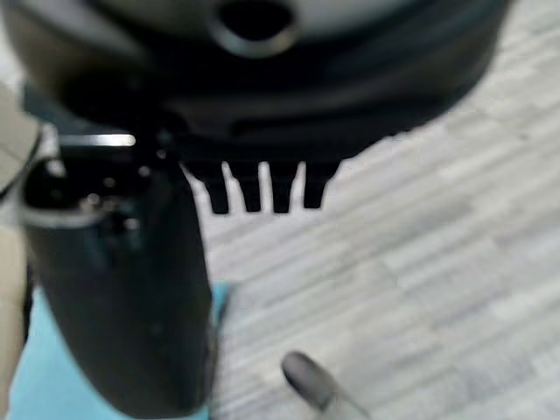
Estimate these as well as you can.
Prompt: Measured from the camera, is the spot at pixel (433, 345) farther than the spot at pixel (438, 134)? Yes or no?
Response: no

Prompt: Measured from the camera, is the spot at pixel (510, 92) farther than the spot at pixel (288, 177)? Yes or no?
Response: yes

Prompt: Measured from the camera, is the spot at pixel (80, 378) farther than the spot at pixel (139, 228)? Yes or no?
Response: yes

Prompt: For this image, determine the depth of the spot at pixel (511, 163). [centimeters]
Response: Close to 67.5 cm.

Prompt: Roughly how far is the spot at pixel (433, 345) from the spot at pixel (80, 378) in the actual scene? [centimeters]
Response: 68.3 cm

